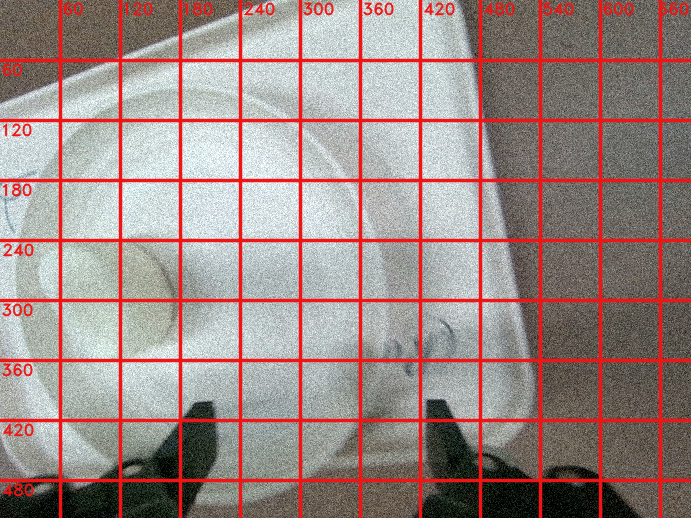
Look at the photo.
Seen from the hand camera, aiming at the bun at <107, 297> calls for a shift up.
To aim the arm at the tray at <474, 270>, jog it 7 cm to the right and 5 cm up.
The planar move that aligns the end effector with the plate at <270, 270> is 3 cm to the left and 5 cm up.
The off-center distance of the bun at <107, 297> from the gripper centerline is 11 cm to the left.
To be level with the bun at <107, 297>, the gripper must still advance 4 cm.
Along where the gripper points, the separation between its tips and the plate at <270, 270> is 5 cm.
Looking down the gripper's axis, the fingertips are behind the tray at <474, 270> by 3 cm.
